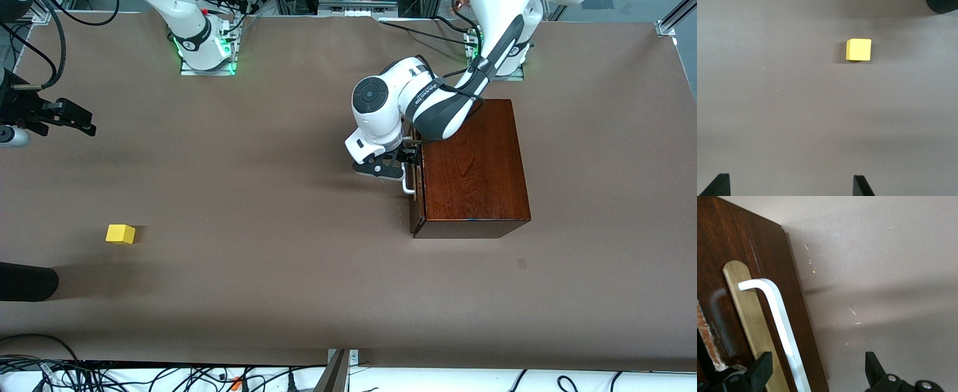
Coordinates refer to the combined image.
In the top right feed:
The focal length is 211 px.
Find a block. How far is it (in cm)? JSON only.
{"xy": [859, 49], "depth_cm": 49.4}
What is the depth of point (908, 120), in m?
0.577
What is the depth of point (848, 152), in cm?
59.6
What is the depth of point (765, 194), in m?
0.623
